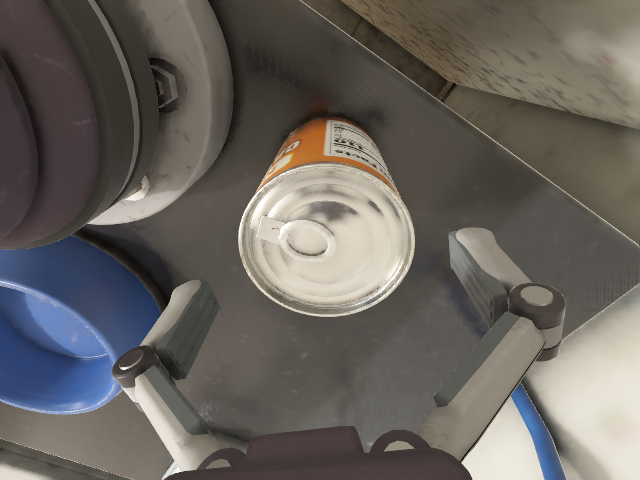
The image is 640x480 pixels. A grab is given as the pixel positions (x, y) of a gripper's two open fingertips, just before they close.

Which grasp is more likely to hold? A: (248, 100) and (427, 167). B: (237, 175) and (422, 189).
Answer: B

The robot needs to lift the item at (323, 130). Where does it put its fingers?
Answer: [[239, 213], [416, 220]]

